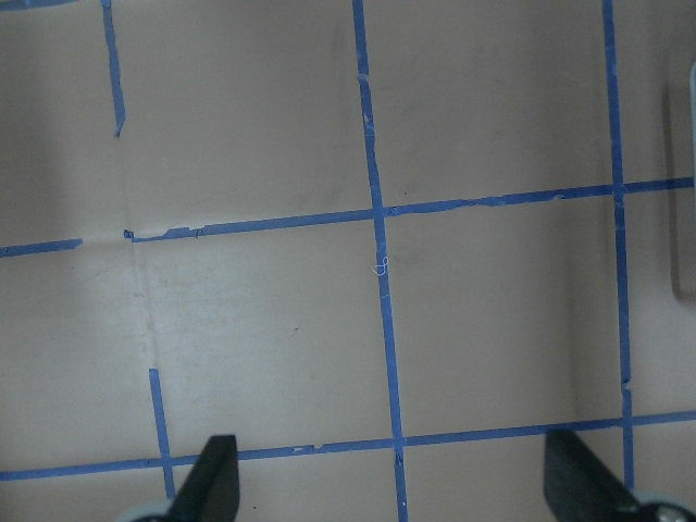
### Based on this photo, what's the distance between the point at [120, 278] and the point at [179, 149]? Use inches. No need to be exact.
6

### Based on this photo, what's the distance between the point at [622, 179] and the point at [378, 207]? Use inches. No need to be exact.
9

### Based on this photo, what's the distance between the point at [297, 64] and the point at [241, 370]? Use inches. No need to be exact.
12

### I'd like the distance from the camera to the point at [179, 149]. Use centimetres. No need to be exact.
50

